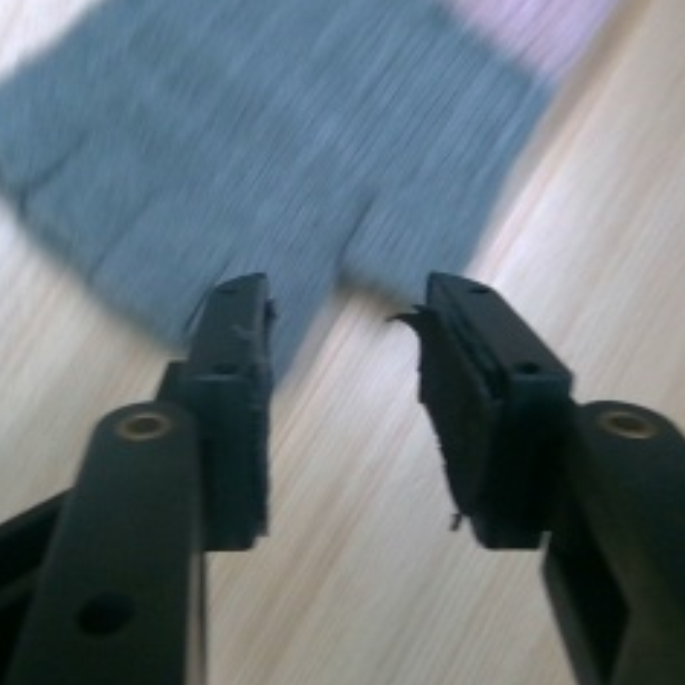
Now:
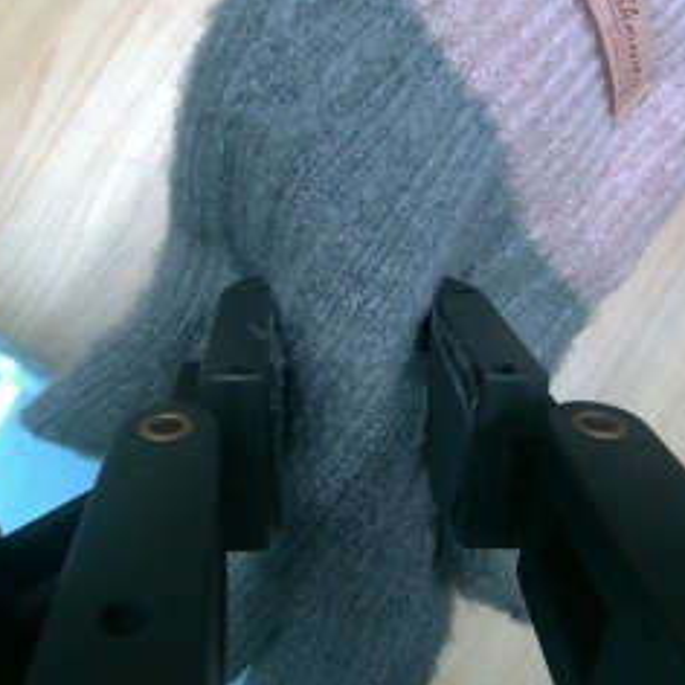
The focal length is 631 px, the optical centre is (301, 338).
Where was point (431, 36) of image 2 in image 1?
out of view
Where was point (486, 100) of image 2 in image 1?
out of view
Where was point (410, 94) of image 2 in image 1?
out of view
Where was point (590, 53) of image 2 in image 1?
out of view
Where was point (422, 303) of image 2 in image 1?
moved
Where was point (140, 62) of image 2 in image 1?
out of view
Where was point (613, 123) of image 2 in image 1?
out of view
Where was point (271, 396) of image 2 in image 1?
on the gripper
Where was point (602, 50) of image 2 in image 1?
out of view
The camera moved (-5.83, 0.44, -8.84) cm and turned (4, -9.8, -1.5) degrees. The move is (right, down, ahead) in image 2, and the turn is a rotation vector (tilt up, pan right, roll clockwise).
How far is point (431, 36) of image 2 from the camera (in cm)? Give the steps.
In image 1: out of view, so can't triangulate
Depth by eye: about 10.3 cm
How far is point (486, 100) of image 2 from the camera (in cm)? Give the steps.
In image 1: out of view, so can't triangulate
Depth by eye: about 10.8 cm
